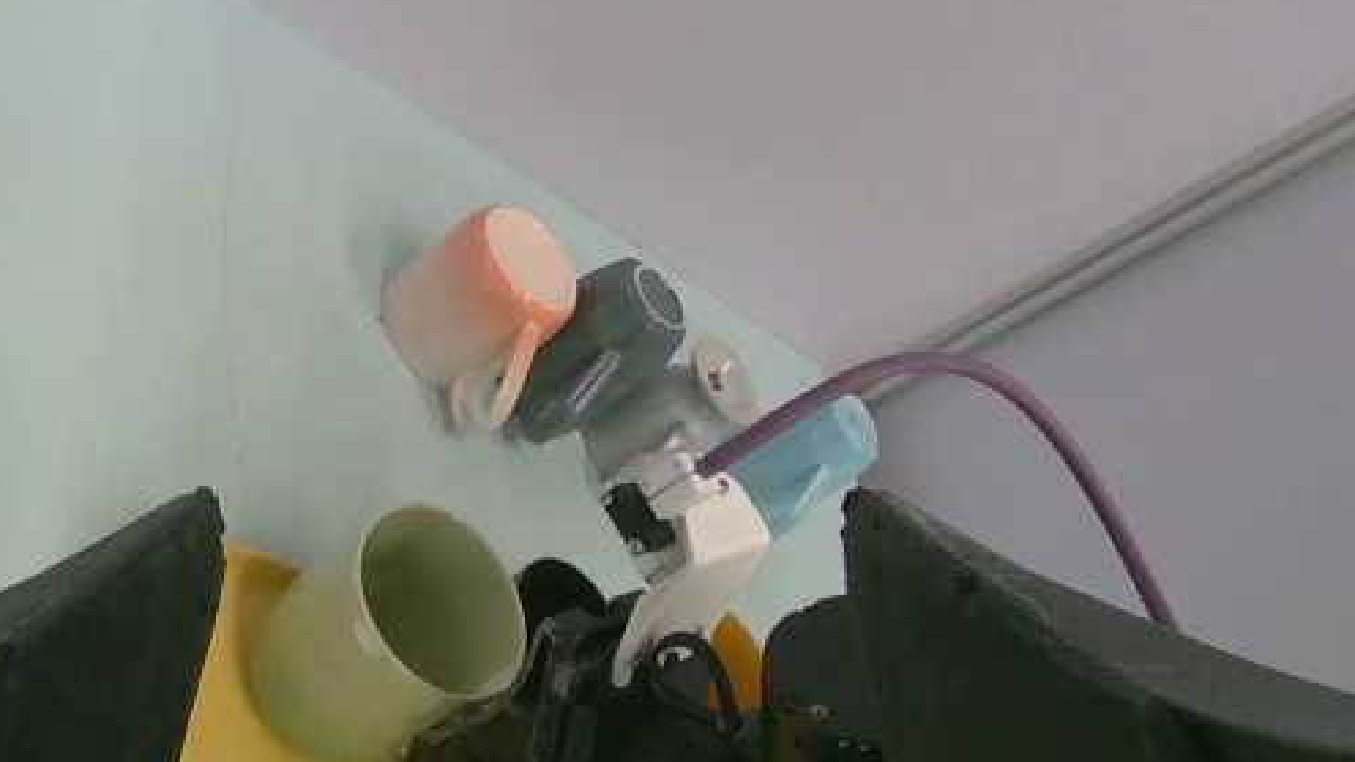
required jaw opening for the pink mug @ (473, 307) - 0.114 m
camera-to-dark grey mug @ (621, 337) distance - 0.642 m
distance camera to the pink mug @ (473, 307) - 0.601 m
